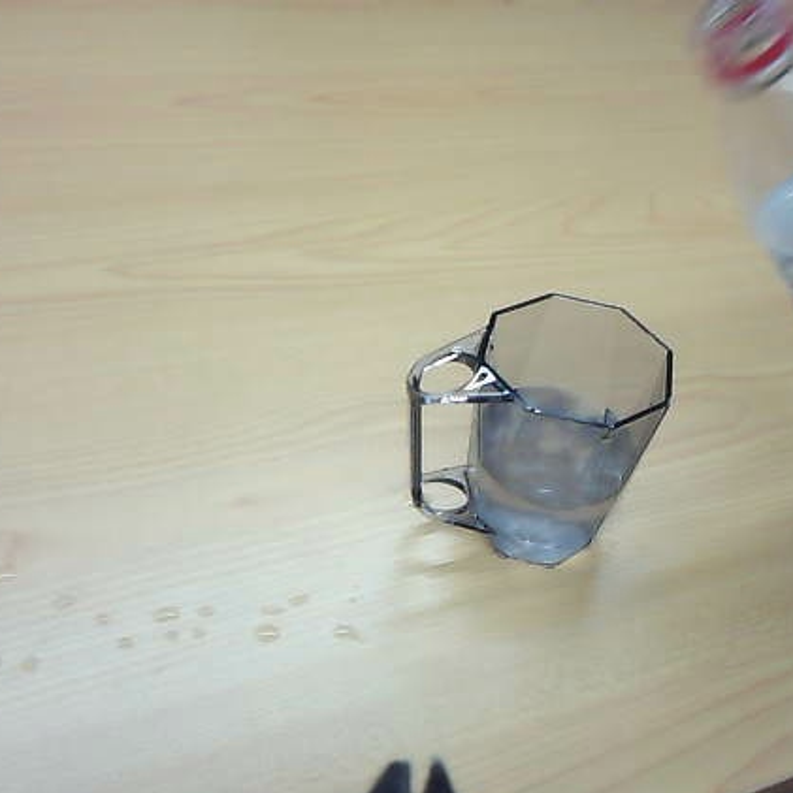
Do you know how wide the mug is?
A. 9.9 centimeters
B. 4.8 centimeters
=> A.
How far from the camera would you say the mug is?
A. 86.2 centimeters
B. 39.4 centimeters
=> B.
